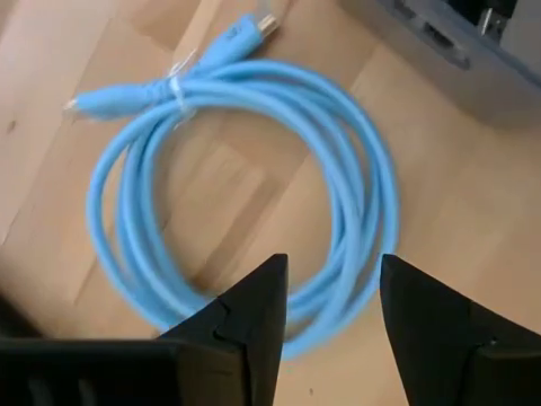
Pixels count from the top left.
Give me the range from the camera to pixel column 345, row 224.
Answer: The depth is 162 mm.
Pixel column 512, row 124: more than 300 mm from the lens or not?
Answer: No.
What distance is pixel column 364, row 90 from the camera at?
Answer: It's roughly 167 mm from the lens.
